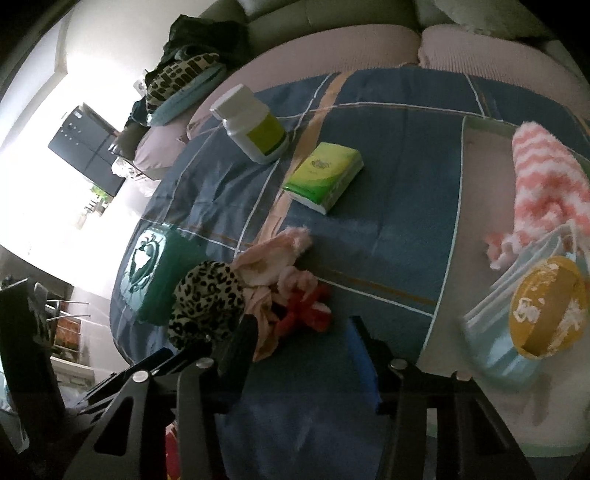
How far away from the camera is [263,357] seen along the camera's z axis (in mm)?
155

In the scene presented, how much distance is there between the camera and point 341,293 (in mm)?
160

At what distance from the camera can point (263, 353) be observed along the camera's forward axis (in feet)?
0.506

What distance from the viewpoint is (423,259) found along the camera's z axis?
0.141 metres

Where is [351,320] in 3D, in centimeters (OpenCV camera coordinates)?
(2.7, 3.1, 11.4)

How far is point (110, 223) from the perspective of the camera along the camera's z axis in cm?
260.0

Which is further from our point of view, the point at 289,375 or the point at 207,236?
the point at 207,236

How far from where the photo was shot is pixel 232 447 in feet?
0.450

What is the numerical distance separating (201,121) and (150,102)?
41.4 cm

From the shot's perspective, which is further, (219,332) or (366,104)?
(366,104)

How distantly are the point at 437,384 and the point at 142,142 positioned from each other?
60.15 inches

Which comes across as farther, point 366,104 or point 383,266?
point 366,104

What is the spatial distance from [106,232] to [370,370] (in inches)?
153.61

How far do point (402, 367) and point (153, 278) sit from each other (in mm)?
166

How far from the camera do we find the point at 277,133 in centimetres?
23.9

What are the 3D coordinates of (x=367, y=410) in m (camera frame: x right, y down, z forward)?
(0.044, 0.097, 0.119)

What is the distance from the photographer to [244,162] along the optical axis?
280 millimetres

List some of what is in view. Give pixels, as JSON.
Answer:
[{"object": "yellow disc", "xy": [548, 307]}, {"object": "pink-and-white fluffy sock", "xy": [546, 185]}]
